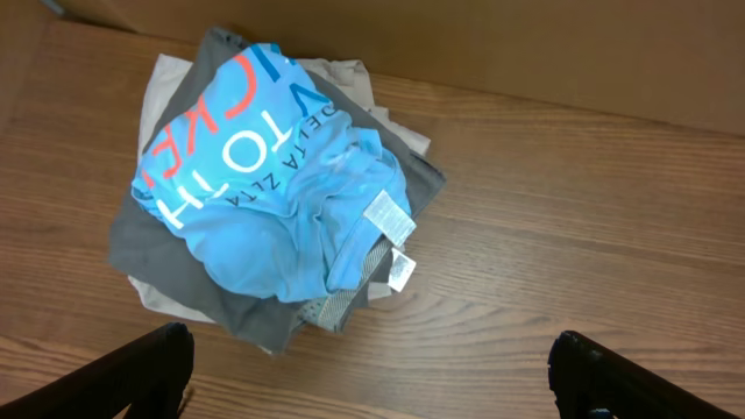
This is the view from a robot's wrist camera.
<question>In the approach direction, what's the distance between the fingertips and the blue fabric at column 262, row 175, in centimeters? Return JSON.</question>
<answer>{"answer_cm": 24}</answer>
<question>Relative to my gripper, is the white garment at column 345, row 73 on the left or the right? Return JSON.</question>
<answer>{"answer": "left"}</answer>
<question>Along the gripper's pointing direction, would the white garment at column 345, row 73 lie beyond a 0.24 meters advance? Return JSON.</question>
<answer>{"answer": true}</answer>
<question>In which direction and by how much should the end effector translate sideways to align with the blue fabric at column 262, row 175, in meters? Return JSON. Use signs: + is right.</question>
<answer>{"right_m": -0.10}</answer>
